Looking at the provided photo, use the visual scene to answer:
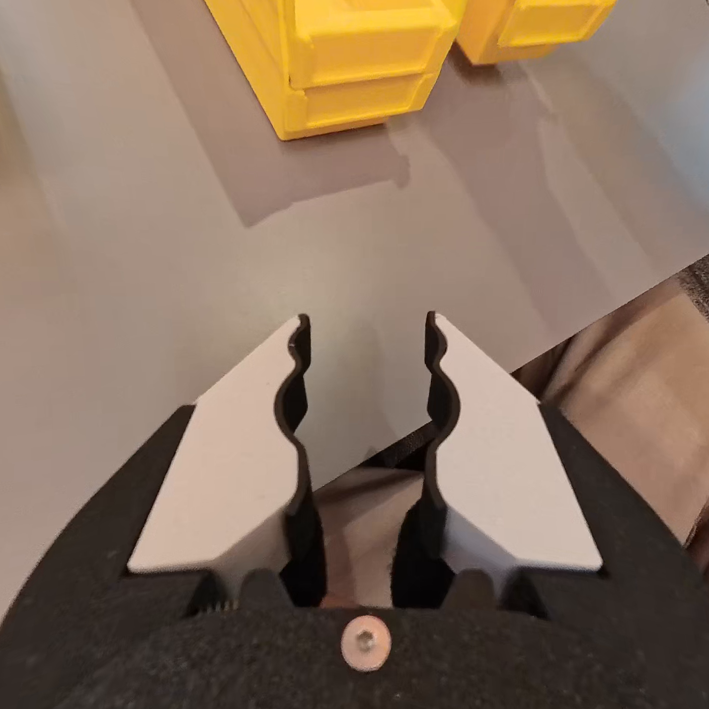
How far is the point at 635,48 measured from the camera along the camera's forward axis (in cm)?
40.9

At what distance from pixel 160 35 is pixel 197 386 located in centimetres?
23.2

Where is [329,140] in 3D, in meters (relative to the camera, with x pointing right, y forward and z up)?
(-0.016, 0.271, 0.140)

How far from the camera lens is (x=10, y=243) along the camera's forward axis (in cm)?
20.1

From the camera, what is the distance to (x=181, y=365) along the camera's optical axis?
200mm

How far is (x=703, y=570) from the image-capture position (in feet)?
0.842

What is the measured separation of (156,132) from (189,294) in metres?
0.105

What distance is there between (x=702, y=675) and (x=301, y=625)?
0.051m

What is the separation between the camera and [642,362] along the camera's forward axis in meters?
0.322

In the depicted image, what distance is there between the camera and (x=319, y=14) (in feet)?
0.972

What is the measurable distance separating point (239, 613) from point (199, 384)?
0.158 meters

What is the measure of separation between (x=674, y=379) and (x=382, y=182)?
11.03 inches

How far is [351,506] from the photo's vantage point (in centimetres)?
20.6

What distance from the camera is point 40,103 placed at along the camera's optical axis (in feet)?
0.754

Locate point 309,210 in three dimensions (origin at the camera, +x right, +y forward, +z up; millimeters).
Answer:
(-27, 248, 86)

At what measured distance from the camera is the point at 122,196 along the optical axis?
0.729 feet

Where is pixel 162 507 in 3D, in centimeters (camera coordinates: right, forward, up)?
(-3.3, 7.1, -2.7)
